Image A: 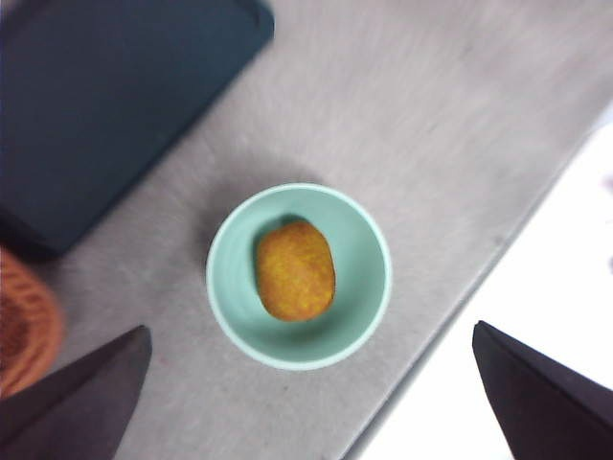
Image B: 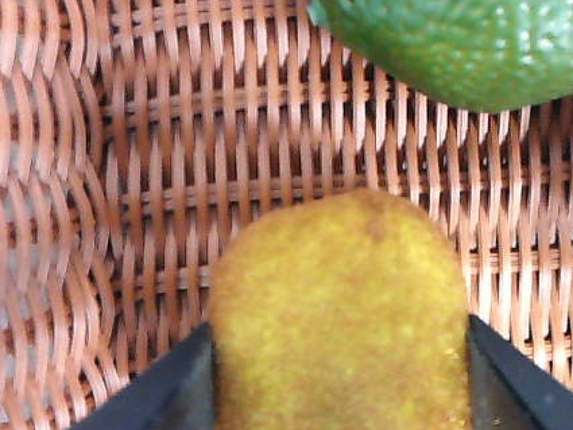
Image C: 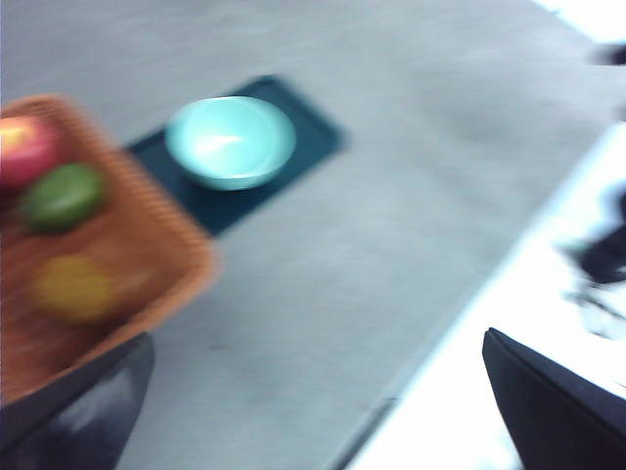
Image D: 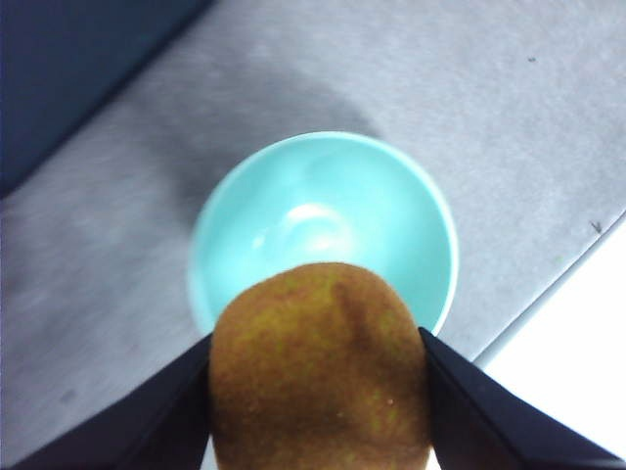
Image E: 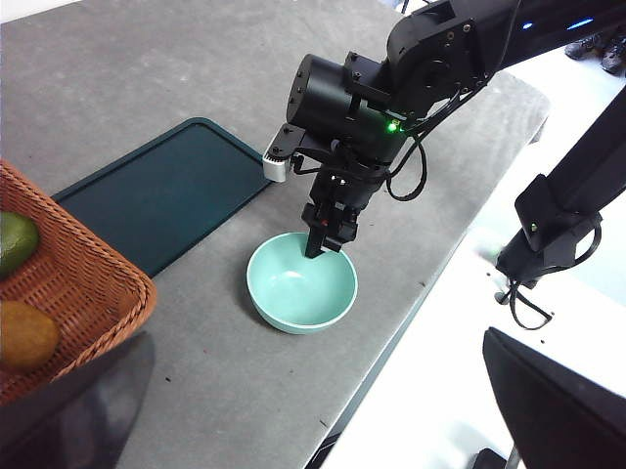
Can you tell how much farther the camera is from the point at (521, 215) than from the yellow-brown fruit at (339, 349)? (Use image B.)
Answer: around 1.6 inches
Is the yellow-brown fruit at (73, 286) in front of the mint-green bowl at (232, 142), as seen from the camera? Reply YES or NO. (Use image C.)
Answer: YES
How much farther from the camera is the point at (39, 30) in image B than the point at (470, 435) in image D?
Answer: 2.2 inches
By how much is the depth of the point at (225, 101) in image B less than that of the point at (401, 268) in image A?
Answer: 7.7 inches
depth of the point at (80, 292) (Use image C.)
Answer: around 15.2 inches
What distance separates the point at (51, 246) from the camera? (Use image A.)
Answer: around 12.6 inches
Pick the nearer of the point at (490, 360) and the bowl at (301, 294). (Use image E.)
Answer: the point at (490, 360)
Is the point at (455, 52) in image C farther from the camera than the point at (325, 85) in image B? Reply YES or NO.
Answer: YES
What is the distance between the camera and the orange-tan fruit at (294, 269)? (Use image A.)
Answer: around 11.7 inches
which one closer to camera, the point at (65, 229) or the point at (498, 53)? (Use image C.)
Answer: the point at (65, 229)
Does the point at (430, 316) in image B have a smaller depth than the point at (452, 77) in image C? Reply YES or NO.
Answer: YES
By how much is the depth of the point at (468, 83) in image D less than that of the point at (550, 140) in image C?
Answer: 16.8 inches
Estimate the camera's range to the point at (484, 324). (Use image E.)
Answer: around 21.8 inches
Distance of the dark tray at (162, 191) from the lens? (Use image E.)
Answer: around 22.6 inches
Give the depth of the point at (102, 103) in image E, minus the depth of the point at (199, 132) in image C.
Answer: 4.8 inches
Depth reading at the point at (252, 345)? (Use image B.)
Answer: around 4.4 inches
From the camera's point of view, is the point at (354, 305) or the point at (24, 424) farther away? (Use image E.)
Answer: the point at (354, 305)
